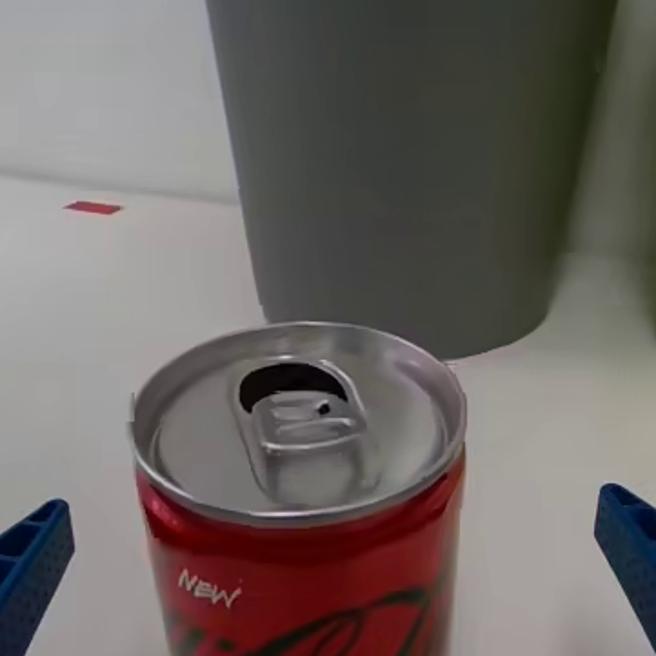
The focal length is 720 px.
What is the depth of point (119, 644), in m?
0.193
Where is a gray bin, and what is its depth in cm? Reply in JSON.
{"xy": [413, 31], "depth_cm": 25.1}
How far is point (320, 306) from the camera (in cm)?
32.1
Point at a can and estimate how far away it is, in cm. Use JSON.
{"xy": [302, 598], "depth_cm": 9.5}
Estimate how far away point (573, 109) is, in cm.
29.4
